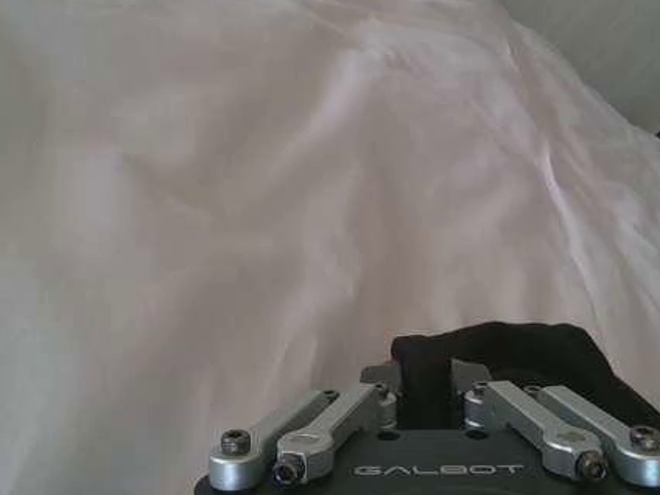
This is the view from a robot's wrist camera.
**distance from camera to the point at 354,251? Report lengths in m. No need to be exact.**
0.29

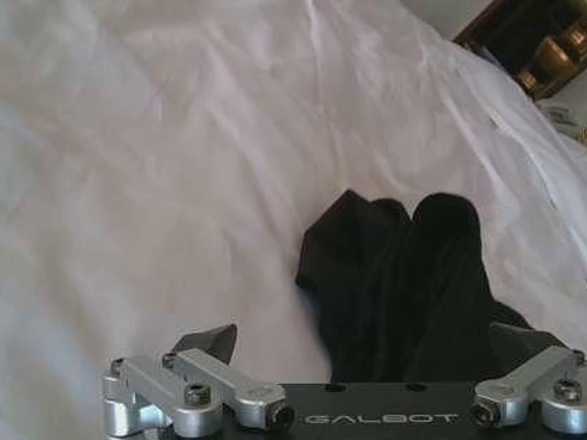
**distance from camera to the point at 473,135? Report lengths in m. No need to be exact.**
0.95

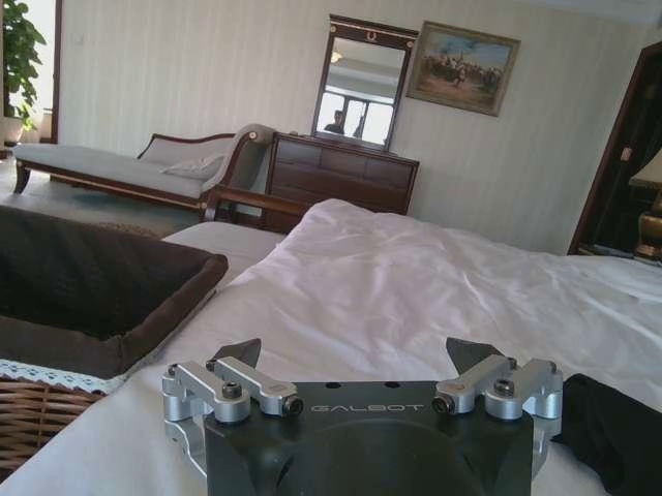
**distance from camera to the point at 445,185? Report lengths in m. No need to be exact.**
3.64

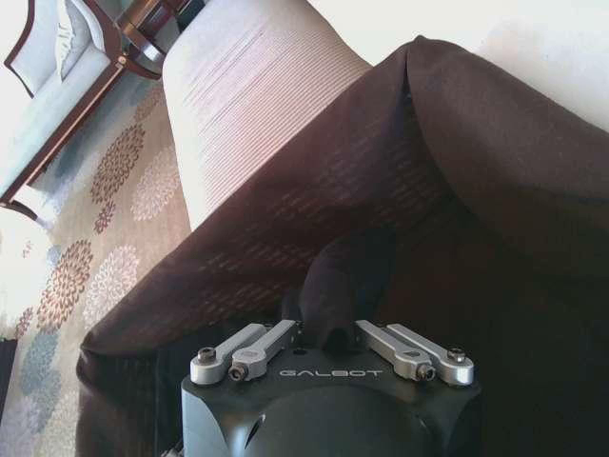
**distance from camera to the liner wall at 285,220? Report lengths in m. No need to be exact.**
0.32

